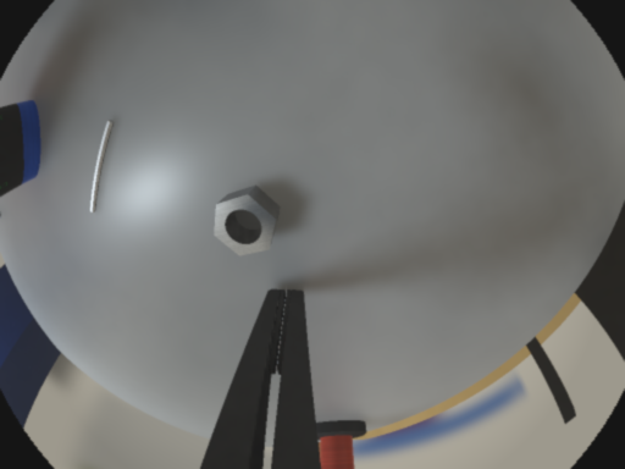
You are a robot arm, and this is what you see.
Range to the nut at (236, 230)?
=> ~72 mm
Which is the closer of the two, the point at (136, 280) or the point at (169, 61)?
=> the point at (169, 61)
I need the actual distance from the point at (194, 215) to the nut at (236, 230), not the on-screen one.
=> ~20 mm
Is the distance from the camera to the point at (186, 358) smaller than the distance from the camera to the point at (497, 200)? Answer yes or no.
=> no
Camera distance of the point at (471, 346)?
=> ~126 mm
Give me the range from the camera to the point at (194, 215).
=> ~74 mm
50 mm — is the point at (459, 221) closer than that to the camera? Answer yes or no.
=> no
